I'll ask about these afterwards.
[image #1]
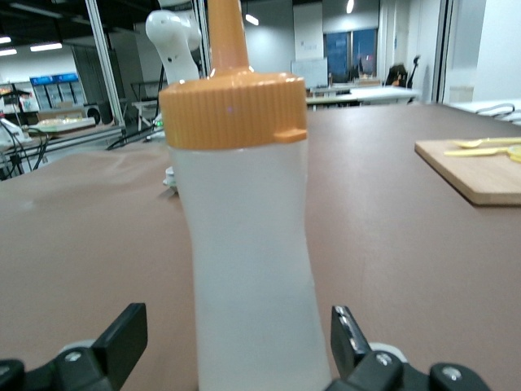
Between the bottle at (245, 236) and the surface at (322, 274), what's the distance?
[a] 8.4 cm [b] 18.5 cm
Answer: b
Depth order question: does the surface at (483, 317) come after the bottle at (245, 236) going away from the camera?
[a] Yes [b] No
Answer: a
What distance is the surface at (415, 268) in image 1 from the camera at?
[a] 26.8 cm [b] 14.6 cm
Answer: a
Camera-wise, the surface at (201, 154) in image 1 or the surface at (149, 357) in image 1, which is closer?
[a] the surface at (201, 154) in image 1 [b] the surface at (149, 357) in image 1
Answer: a
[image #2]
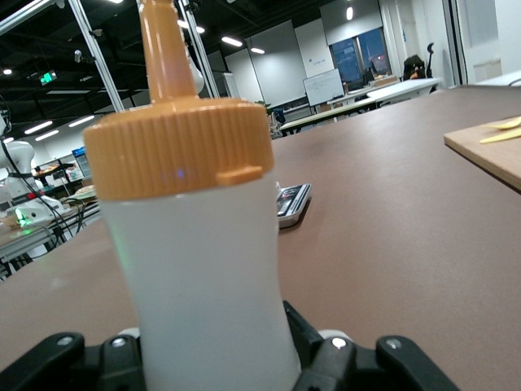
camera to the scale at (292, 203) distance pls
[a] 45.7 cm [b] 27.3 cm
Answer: a
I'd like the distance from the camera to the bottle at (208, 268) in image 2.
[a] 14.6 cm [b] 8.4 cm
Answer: b
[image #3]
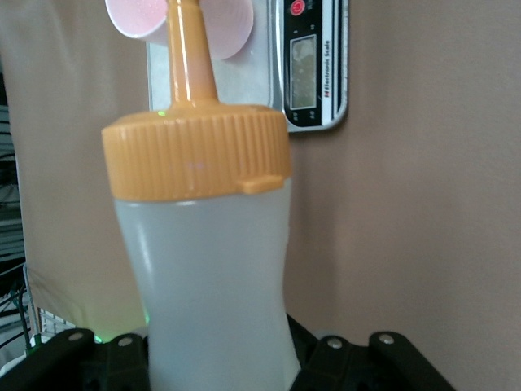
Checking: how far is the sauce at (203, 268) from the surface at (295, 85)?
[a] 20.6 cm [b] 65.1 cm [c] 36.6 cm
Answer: a
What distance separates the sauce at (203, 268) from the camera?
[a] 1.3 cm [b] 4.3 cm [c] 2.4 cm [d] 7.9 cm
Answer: d
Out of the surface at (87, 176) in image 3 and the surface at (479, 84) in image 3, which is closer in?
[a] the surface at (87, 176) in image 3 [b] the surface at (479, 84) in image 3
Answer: b
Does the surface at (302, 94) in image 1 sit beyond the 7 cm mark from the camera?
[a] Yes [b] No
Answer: a
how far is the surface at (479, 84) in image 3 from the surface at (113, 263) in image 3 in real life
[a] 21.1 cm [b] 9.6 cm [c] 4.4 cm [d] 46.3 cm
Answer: d
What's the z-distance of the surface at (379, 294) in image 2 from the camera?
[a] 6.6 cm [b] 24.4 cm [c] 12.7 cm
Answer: b
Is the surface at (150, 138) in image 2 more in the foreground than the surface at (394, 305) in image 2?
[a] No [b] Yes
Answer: b
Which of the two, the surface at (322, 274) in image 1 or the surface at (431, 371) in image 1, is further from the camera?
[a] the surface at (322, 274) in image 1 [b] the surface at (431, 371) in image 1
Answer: a
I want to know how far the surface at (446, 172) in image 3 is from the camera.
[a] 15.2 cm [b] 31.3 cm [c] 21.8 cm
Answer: c
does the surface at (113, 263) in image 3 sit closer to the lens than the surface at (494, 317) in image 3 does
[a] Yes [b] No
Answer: b
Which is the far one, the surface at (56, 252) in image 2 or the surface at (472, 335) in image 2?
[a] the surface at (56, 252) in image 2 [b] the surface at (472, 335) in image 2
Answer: a
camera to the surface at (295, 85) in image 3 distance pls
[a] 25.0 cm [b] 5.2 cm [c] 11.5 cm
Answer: a
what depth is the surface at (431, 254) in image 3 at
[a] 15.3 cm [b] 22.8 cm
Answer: b
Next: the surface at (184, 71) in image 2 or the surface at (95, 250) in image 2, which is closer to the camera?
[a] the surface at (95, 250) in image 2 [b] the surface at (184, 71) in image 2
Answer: b
